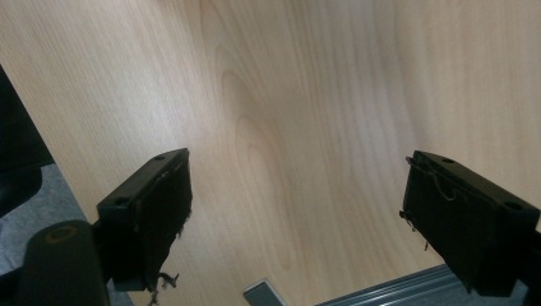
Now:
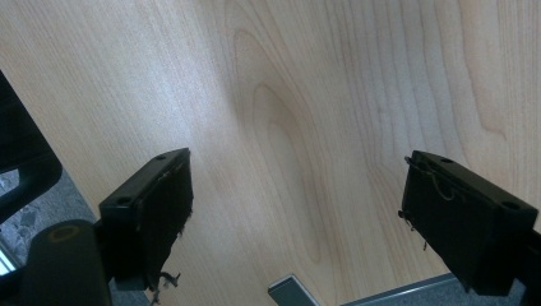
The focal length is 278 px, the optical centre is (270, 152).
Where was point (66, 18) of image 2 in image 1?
[81, 54]
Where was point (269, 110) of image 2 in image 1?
[249, 136]
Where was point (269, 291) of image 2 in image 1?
[245, 294]
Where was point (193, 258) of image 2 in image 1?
[177, 263]
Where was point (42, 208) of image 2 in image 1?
[10, 220]
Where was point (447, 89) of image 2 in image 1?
[393, 125]
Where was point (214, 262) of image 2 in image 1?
[196, 267]
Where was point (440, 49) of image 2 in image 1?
[387, 93]
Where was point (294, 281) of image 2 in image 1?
[266, 285]
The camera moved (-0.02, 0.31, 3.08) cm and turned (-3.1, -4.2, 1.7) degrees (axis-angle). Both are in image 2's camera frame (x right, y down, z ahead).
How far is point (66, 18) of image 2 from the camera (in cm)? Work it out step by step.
Match in image 1: (81, 54)
Lens distortion: small
With the camera's turn undone = (81, 54) rotated by (3.1, 4.2, -1.7) degrees = (103, 47)
Shift in x = 103 - 66 = 37 px
Pixels from centre = 103 - 270 = -167 px
Depth = (focal length × move right - pixels from centre × move ahead) / shift = (278 × (-0.02) - (-167) × 3.08) / 37 = (-5.56 - (-514.36)) / 37 = 508.8 / 37 = 13.8 cm
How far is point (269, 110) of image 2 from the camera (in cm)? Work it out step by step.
Match in image 1: (249, 136)
Lens distortion: small
With the camera's turn undone = (249, 136) rotated by (3.1, 4.2, -1.7) degrees = (269, 121)
Shift in y = 121 - 110 = 11 px
Pixels from centre = 121 - 152 = -31 px
Depth = (focal length × move down - pixels from centre × move ahead) / shift = (278 × 0.31 - (-31) × 3.08) / 11 = (86.18 - (-95.48)) / 11 = 181.66 / 11 = 16.5 cm
